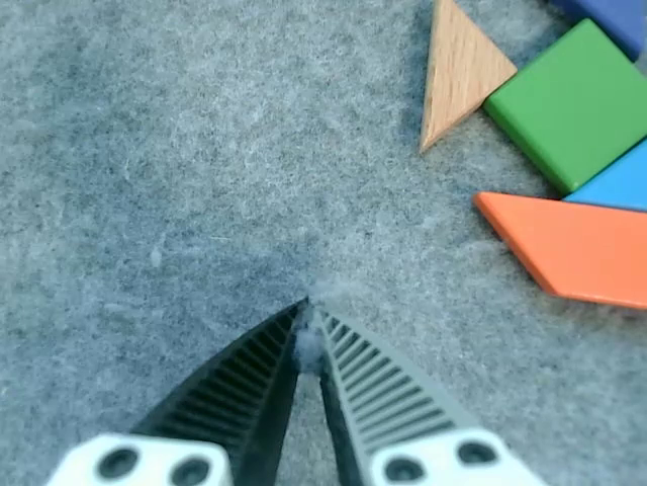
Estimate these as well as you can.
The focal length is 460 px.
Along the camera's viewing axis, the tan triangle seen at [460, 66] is 12.7 cm out.
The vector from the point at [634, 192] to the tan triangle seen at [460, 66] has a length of 5.6 cm.
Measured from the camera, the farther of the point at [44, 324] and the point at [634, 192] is the point at [44, 324].
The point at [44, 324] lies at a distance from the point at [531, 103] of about 15.7 cm.
